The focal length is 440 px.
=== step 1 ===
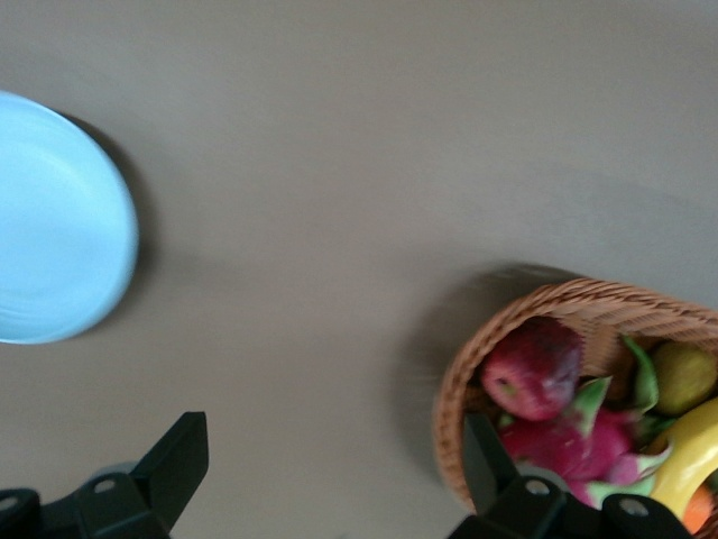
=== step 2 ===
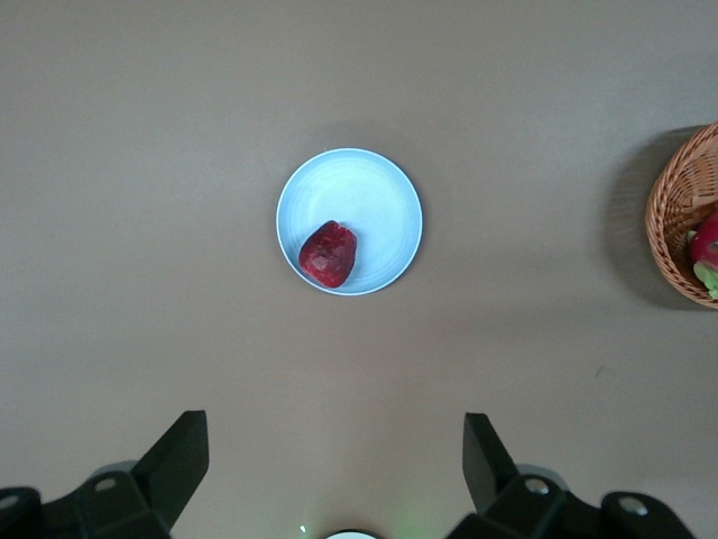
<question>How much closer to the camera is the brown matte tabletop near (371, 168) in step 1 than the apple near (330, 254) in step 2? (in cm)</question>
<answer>17.8 cm.</answer>
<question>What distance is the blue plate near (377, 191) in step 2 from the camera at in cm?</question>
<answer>~60.1 cm.</answer>
